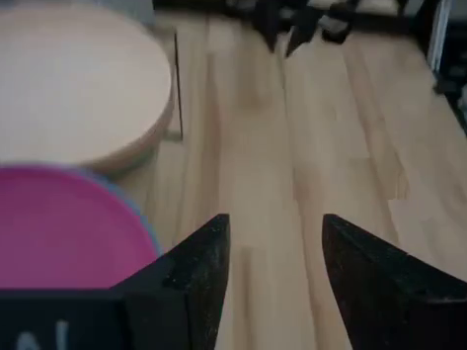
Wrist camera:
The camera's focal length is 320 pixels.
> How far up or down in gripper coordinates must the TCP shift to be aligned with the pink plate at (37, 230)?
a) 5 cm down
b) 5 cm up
a)
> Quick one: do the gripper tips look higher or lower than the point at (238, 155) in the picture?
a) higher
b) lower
b)
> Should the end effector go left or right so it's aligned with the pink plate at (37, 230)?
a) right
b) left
b)
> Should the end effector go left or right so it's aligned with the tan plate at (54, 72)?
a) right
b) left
b)
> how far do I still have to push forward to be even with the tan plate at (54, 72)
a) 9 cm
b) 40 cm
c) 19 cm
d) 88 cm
c)
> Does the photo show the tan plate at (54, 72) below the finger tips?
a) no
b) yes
a)
